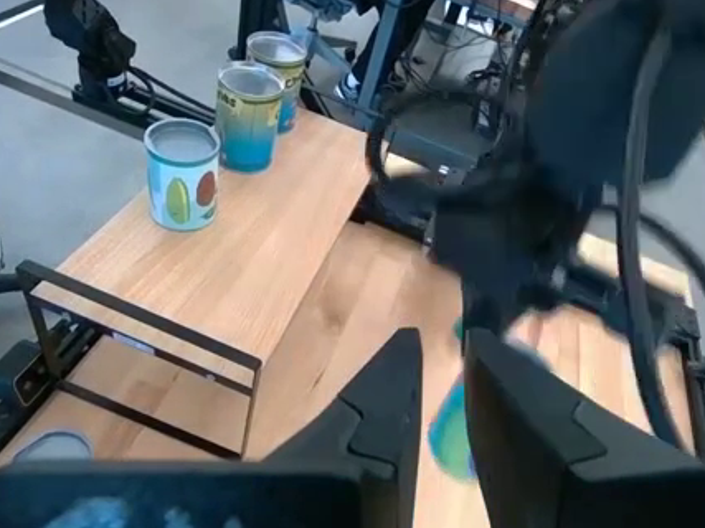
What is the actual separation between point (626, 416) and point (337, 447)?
2.393 feet

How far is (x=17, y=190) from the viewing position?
172.4 centimetres

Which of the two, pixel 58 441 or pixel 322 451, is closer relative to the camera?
pixel 322 451

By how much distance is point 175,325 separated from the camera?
0.412 m

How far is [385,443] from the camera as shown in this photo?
62 millimetres

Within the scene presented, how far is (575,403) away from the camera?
0.234 ft

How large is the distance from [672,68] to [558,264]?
115 millimetres

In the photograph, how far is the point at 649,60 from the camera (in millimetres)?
178

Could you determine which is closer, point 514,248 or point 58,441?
point 514,248

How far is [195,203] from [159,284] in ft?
0.269

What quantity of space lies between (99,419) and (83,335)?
0.323 ft

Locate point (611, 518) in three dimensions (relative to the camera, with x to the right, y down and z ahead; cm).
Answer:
(2.4, 2.4, 4.8)

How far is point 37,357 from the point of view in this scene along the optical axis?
0.498 meters

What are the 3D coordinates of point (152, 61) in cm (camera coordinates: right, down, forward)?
(-89.0, -90.8, 244.9)

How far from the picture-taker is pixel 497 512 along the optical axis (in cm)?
8.1

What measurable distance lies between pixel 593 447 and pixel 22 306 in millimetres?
1664

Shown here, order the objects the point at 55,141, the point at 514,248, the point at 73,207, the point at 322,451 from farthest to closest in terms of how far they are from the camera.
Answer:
the point at 55,141 > the point at 73,207 > the point at 514,248 > the point at 322,451

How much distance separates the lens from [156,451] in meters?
0.521

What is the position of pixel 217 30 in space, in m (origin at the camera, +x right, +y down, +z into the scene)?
(-0.684, -1.194, 2.772)

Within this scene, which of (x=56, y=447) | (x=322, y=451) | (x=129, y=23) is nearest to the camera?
(x=322, y=451)

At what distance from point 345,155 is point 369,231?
16.3 cm

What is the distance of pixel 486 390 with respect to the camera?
8.4 cm

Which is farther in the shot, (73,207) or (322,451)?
(73,207)
